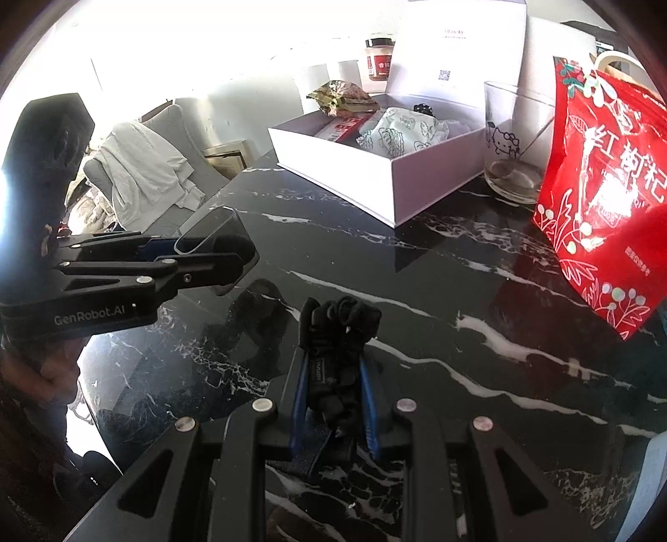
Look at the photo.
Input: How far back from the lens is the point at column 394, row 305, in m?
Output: roughly 0.160m
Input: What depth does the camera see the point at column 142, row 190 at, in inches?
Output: roughly 25.7in
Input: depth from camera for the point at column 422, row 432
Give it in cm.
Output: roughly 6.3cm
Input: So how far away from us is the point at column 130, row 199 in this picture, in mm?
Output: roughly 617mm
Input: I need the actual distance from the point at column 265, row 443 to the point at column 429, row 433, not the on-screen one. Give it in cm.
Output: roughly 4.8cm
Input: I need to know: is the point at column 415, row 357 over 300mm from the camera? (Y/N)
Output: N
